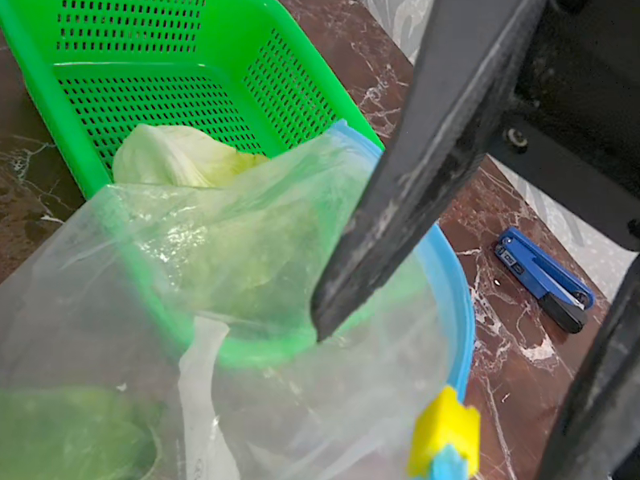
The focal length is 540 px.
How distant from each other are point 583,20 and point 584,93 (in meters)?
0.021

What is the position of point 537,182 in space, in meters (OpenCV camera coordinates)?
(0.061, -0.015, 0.143)

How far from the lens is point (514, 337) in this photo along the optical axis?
609mm

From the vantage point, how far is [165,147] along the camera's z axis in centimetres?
42.1

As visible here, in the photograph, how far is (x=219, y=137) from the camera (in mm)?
575

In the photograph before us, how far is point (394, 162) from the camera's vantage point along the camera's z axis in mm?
95

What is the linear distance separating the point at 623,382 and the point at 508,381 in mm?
525

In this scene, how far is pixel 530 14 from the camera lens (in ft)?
0.317

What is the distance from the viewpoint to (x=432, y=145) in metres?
0.093

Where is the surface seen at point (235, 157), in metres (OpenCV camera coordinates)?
(-0.060, -0.059, 0.432)

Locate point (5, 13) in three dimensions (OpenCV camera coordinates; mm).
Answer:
(-210, -147, 418)

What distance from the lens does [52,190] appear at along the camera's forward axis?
47.2 centimetres

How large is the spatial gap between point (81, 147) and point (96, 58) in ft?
0.696

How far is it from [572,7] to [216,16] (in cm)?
54.4

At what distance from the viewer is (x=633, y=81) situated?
0.104 m

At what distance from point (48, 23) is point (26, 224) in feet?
0.578

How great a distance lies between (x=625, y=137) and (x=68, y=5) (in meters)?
0.512

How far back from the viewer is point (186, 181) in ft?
1.317
